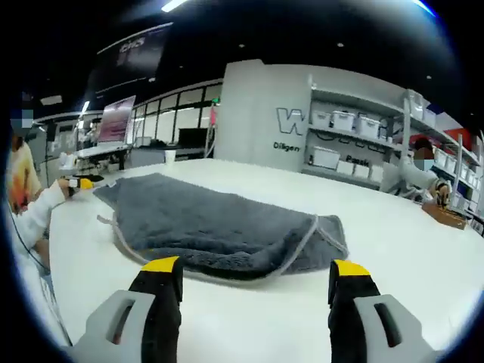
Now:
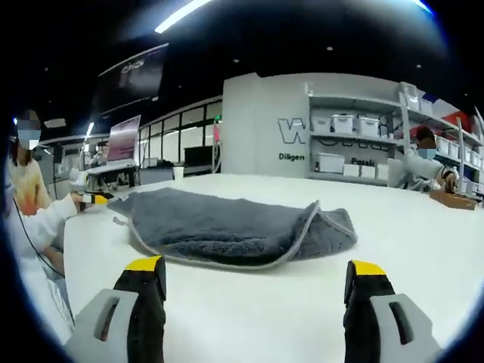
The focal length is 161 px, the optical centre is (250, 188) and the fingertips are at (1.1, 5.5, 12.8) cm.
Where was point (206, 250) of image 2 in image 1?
[192, 260]
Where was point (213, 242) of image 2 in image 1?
[200, 252]
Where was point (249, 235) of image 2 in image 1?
[238, 243]
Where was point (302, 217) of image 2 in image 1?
[297, 233]
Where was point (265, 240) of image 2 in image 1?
[255, 256]
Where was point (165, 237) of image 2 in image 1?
[150, 240]
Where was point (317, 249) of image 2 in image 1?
[308, 264]
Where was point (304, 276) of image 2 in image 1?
[293, 292]
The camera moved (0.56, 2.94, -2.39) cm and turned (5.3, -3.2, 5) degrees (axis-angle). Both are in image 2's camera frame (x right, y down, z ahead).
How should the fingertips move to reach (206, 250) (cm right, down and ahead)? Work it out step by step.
Same point in image 1: (192, 260)
Lens distortion: too large to triangulate
Estimated depth ≈ 19.5 cm
Right of the camera ≈ -5.9 cm
Down from the camera ≈ 8.2 cm
Offset = (right, down, depth) − fingertips = (-5.9, 8.2, 19.5) − (1.1, 5.5, 12.8) = (-7.0, 2.7, 6.7) cm
Is that point where the fingertips would close? no
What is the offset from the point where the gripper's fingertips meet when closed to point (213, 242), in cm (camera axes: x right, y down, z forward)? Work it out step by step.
Same point in image 1: (200, 252)
Lens distortion: too large to triangulate
Estimated depth ≈ 20.3 cm
Right of the camera ≈ -5.0 cm
Down from the camera ≈ 7.3 cm
Offset = (right, down, depth) − fingertips = (-5.0, 7.3, 20.3) − (1.1, 5.5, 12.8) = (-6.1, 1.8, 7.5) cm
Is that point where the fingertips would close? no
